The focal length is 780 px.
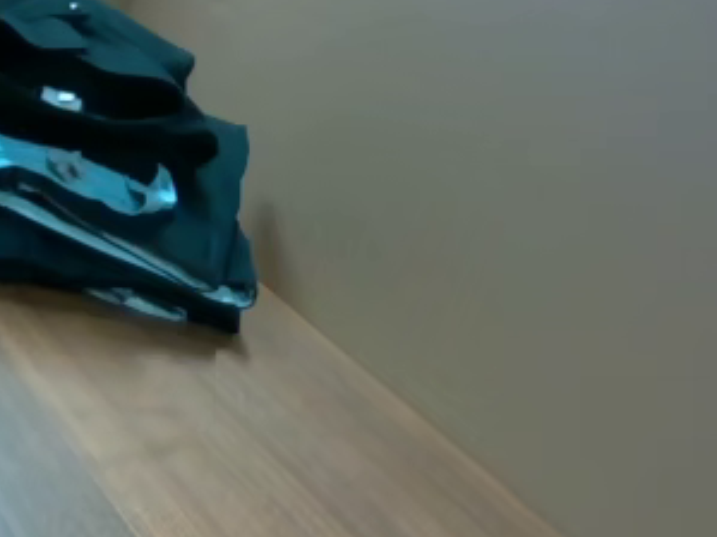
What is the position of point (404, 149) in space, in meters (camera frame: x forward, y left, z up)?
(0.754, -0.037, 0.109)

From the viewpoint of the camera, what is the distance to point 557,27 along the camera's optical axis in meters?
0.678

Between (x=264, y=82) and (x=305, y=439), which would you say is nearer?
(x=305, y=439)

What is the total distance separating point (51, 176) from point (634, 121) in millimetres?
435

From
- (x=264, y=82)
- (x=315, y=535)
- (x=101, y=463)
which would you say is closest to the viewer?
(x=101, y=463)

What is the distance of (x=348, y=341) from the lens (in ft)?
2.558

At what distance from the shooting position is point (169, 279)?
0.603m

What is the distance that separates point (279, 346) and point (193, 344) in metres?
0.107

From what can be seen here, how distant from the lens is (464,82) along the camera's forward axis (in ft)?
2.376

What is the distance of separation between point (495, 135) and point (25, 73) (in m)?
0.388

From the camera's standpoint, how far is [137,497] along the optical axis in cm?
40.9

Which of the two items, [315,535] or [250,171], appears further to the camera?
[250,171]

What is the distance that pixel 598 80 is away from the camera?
65.8 cm

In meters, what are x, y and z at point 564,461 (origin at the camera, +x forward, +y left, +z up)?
(0.655, -0.159, -0.154)

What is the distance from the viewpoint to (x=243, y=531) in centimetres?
43.4

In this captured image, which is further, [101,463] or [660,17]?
[660,17]

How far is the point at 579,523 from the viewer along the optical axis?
646 mm

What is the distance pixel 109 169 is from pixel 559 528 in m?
0.457

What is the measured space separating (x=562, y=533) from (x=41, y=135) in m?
0.510

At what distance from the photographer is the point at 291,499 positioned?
19.26 inches

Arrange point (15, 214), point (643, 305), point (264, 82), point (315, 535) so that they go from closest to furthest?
point (315, 535), point (15, 214), point (643, 305), point (264, 82)

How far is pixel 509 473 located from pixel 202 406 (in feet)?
0.924

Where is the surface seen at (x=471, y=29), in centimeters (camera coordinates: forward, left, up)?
(72.2, -9.1, 20.5)
